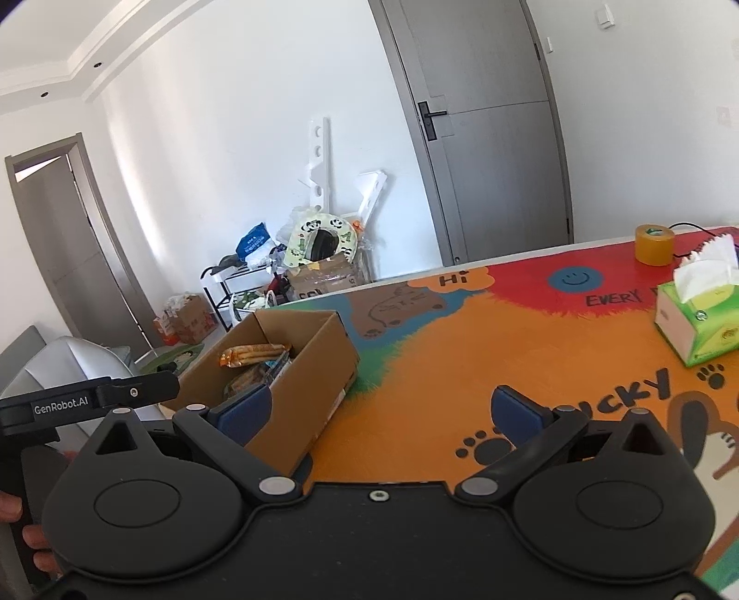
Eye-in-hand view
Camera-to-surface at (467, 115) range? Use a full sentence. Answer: The depth of the surface at (467, 115) is 1.62 metres.
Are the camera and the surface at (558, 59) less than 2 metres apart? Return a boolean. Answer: True
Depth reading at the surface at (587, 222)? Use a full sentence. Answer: Looking through the camera, the surface at (587, 222) is about 1.57 metres away.
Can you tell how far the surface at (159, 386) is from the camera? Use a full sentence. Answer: The surface at (159, 386) is at a depth of 0.17 metres.
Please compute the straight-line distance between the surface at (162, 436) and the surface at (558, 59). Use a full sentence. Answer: The distance from the surface at (162, 436) to the surface at (558, 59) is 1.94 metres.
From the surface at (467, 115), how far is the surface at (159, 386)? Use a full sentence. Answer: The surface at (467, 115) and the surface at (159, 386) are 1.90 metres apart.
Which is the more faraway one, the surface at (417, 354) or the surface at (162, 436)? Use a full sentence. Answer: Given the surface at (417, 354) and the surface at (162, 436), the farther one from the lens is the surface at (417, 354).
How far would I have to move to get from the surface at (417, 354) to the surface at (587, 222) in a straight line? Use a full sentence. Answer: The vector from the surface at (417, 354) to the surface at (587, 222) has a length of 1.63 metres.
